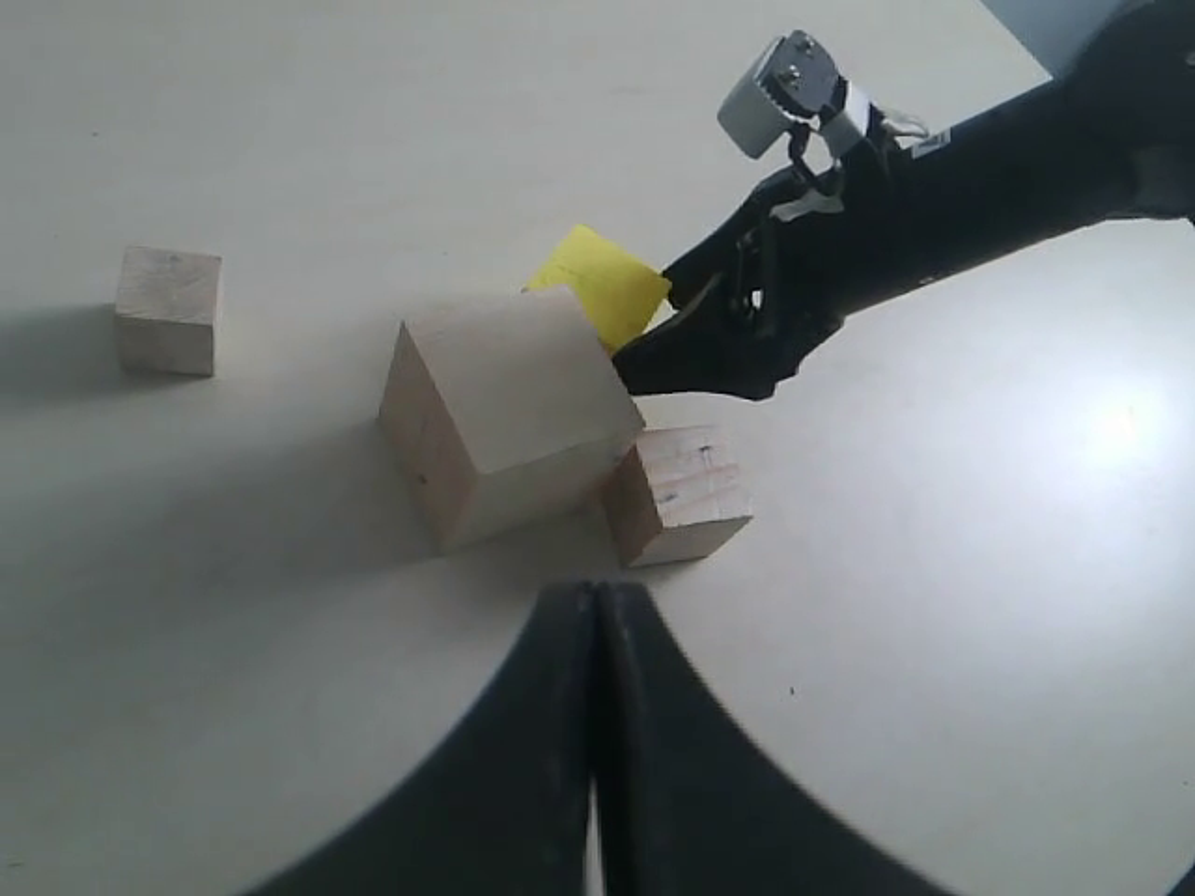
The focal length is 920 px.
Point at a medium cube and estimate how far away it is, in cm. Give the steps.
Position in the image: (682, 490)
Edge pixels: (607, 513), (740, 475)
Size in the image = sqrt((740 - 607)^2 + (513 - 475)^2) = 138 px
Actual size: about 6.6 cm
Depth = focal length * actual size / size in the image = 920 * 6.6 / 138 = 44.0 cm
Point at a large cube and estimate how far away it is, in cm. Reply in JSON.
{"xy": [508, 400], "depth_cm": 37.2}
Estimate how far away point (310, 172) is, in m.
0.51
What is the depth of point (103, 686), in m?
0.34
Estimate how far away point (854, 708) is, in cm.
43.9
